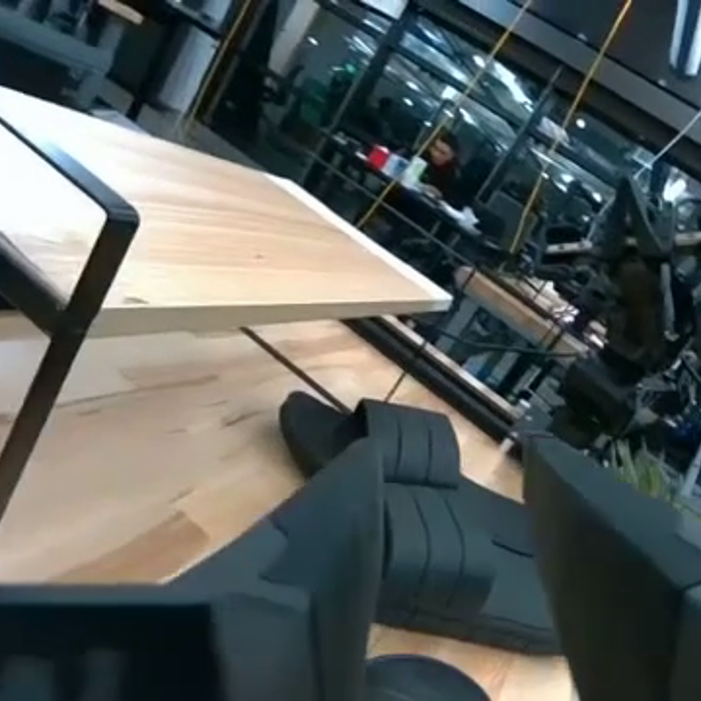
As viewed by the camera, the gripper fingers sit, relative to the black slide at x=460, y=590, on the left.
The vertical direction in the image that takes the gripper toward the black slide at x=460, y=590 is down.
Along the image's vertical axis, the black slide at x=460, y=590 is displaced from the white strip at x=442, y=298 in this direction: down.
